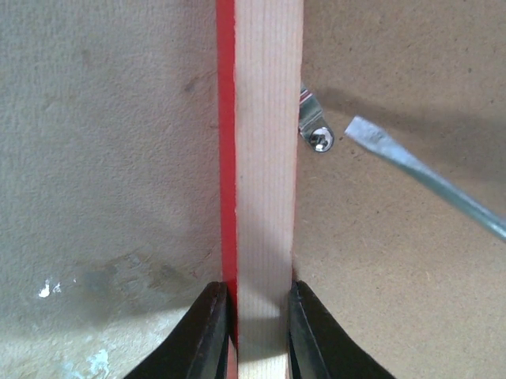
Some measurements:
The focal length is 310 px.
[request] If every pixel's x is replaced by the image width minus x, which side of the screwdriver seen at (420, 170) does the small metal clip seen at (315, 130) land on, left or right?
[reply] right
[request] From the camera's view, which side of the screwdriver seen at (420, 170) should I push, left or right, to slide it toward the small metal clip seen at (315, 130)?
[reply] right
